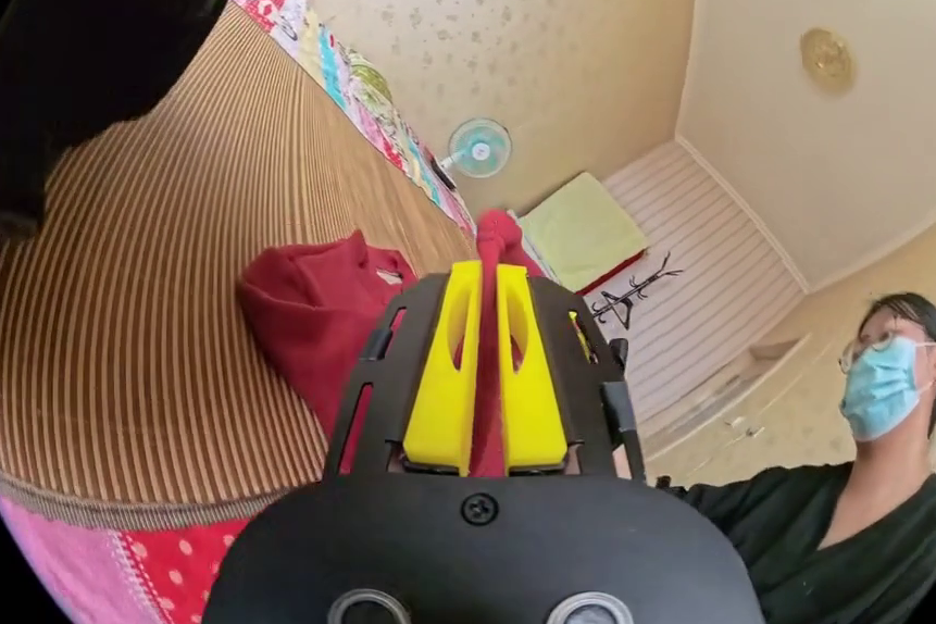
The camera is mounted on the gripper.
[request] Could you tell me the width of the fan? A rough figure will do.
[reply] Around 0.5 meters.
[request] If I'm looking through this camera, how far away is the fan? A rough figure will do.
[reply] Around 2.2 meters.
